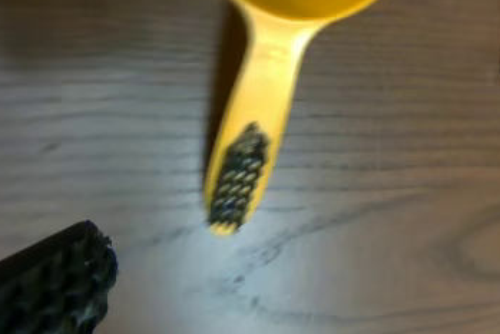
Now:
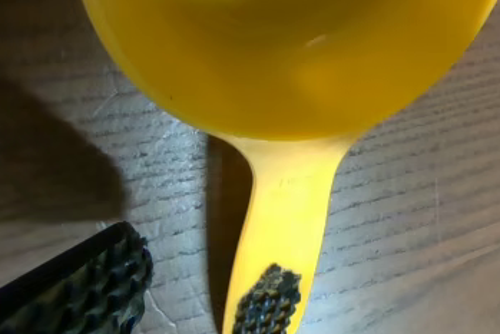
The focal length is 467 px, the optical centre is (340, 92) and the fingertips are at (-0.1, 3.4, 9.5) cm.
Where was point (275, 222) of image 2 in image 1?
[259, 83]
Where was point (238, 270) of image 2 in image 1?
[227, 120]
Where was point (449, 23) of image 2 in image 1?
out of view
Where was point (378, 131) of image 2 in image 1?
[338, 61]
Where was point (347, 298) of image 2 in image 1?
[300, 197]
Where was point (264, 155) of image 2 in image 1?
[258, 23]
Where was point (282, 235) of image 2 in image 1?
[261, 96]
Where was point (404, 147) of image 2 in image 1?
[356, 80]
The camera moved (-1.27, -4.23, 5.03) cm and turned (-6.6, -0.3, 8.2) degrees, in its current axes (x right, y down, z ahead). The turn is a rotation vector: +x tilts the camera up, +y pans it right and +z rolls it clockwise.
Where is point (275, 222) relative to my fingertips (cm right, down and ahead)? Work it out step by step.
Same point in image 1: (259, 83)
Lens distortion: small
Corrected for the turn = (259, 83) rotated by (6.6, 0.3, -8.2) degrees = (257, 41)
Shift in y = 41 - 222 = -181 px
Pixels from centre = 41 - 92 = -51 px
Depth = (focal length · move down - pixels from centre · move ahead) / shift = (467 · (-4.23) - (-51) · 5.03) / (-181) = (-1975.41 - (-256.53)) / (-181) = -1718.88 / (-181) = 9.5 cm
Right of the camera = (x - centre x) · depth / focal length = (275 - 340) · 9.5 / 467 = -1.3 cm
Down from the camera = (y - centre y) · depth / focal length = (222 - 92) · 9.5 / 467 = 2.6 cm
From the fingertips = (right, down, depth) - fingertips = (-1.3, 2.6, 9.5) - (-0.1, 3.4, 9.5) = (-1.2, -0.8, 0.0) cm
Is that point where the fingertips would close? yes
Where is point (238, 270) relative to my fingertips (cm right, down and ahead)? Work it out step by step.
Same point in image 1: (227, 120)
Lens distortion: small
Corrected for the turn = (227, 120) rotated by (6.6, 0.3, -8.2) degrees = (231, 82)
Shift in y = 82 - 270 = -188 px
Pixels from centre = 82 - 92 = -10 px
Depth = (focal length · move down - pixels from centre · move ahead) / shift = (467 · (-4.23) - (-10) · 5.03) / (-188) = (-1975.41 - (-50.3)) / (-188) = -1925.11 / (-188) = 10.2 cm
Right of the camera = (x - centre x) · depth / focal length = (238 - 340) · 10.2 / 467 = -2.2 cm
Down from the camera = (y - centre y) · depth / focal length = (270 - 92) · 10.2 / 467 = 3.9 cm
From the fingertips = (right, down, depth) - fingertips = (-2.2, 3.9, 10.2) - (-0.1, 3.4, 9.5) = (-2.1, 0.5, 0.7) cm
Is that point where the fingertips would close? maybe
